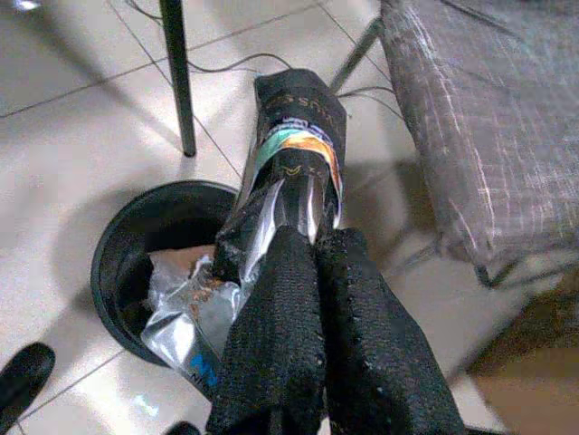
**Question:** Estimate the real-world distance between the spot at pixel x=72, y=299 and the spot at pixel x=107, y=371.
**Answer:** Approximately 13.3 cm

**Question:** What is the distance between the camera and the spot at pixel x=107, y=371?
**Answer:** Approximately 60.0 cm

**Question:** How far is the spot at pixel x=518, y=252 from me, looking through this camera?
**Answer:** Approximately 38.3 cm

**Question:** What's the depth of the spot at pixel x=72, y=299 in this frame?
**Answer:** Approximately 62.2 cm

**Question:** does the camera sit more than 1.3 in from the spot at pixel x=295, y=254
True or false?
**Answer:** True

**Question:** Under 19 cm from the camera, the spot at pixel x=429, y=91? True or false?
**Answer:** False

